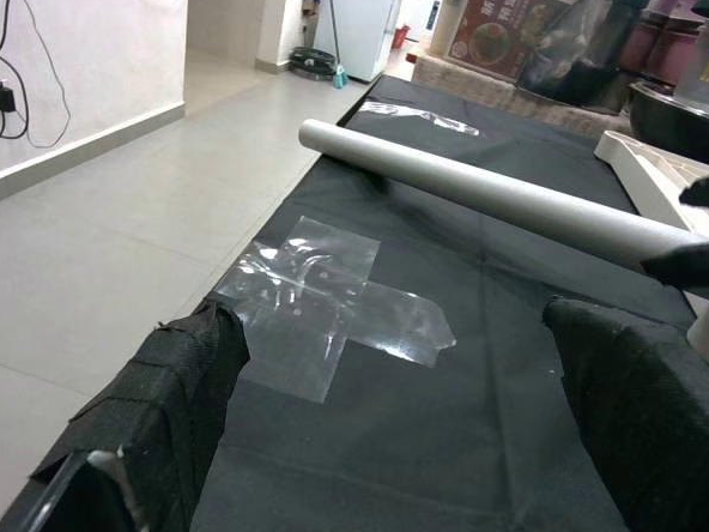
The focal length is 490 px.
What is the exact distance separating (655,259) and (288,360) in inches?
8.52

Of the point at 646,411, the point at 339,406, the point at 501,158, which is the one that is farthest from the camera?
the point at 501,158

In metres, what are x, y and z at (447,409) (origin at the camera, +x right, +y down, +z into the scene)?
(0.043, 0.067, 0.226)

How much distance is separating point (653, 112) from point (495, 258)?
76.4cm

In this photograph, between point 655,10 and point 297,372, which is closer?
point 297,372

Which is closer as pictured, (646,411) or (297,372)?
(646,411)

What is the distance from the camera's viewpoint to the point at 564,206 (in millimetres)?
323

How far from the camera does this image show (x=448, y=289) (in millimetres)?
314

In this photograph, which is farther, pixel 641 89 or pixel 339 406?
pixel 641 89

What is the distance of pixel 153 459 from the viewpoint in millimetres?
65

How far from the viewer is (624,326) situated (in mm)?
79

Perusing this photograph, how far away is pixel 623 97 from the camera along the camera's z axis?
3.965ft

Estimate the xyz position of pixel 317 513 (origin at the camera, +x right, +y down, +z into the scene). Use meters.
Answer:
(-0.013, 0.087, 0.171)

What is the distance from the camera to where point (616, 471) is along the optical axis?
0.08 meters

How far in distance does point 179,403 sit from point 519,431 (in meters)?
0.19

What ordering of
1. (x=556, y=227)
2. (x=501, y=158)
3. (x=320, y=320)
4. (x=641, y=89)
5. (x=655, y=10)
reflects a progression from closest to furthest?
(x=320, y=320)
(x=556, y=227)
(x=501, y=158)
(x=641, y=89)
(x=655, y=10)

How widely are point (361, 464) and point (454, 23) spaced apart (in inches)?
47.60

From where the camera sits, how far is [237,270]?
27.5 centimetres

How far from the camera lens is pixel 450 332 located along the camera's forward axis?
0.28 meters

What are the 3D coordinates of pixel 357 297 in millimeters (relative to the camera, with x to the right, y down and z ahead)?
(2, 19, 282)

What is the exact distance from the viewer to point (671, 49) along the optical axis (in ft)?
3.64

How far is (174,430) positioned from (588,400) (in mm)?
70

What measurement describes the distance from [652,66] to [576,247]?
44.59 inches
